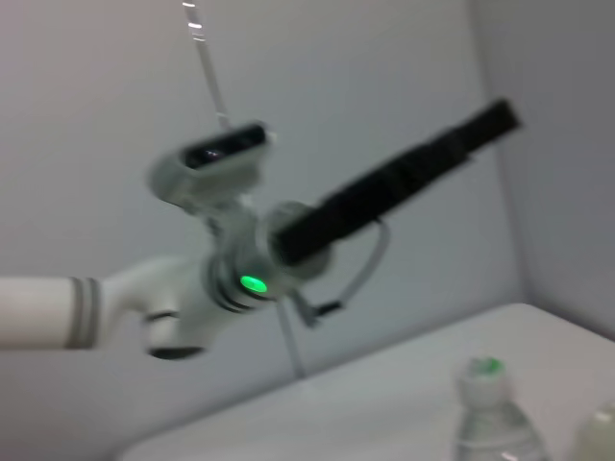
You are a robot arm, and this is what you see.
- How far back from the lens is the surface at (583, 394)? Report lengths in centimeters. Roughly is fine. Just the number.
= 59
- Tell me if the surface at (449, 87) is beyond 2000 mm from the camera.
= Nope.
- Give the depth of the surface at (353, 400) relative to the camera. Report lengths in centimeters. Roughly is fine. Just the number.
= 70
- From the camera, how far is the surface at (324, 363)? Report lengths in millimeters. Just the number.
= 844
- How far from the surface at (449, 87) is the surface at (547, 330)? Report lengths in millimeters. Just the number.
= 349
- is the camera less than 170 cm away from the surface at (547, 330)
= Yep.
